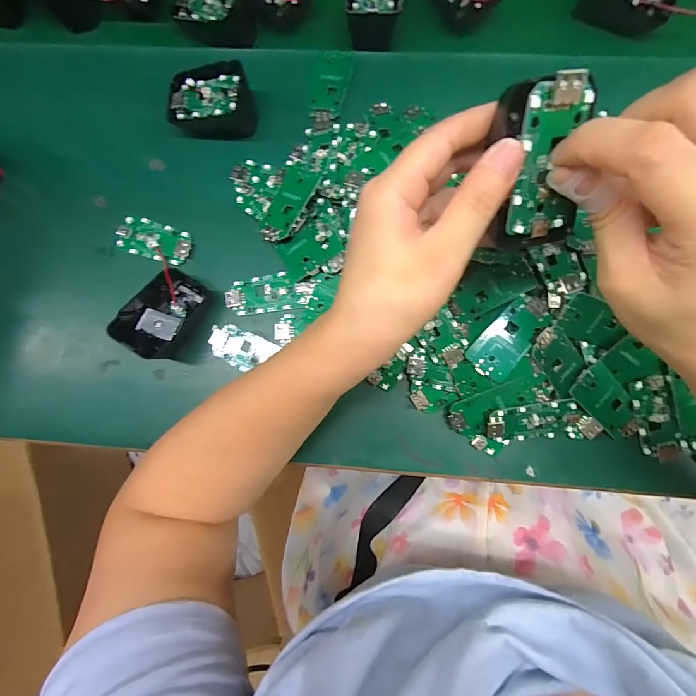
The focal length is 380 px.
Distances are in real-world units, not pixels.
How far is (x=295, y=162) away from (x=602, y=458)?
33.3cm

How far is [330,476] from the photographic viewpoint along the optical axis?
0.48m

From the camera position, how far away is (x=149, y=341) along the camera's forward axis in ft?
0.93

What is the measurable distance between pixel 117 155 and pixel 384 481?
1.278 ft

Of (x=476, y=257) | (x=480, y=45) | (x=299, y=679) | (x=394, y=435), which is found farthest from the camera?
(x=480, y=45)

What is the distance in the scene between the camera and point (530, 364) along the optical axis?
0.27m

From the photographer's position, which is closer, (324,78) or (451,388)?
(451,388)

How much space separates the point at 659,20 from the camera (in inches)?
11.91

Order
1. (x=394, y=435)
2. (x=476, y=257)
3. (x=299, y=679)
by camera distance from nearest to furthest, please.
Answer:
(x=299, y=679) → (x=476, y=257) → (x=394, y=435)

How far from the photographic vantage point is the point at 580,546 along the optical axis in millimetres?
304

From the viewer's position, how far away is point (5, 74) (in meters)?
0.30

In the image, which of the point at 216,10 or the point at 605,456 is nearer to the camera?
the point at 605,456

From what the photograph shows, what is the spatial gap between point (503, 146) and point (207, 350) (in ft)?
0.82

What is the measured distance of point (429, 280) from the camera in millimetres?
161

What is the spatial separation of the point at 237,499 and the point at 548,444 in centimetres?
22.6

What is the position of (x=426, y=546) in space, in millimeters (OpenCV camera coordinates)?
(64, 164, 312)

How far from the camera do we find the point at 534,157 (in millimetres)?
166

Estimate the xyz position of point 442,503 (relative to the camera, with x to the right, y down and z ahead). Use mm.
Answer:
(84, 139, 338)

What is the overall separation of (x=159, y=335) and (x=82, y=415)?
111mm

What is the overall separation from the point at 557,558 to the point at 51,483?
822 mm

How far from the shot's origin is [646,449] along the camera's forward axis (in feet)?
0.92

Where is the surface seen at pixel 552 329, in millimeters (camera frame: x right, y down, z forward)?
(141, -13, 261)

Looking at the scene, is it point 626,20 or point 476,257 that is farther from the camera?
point 626,20
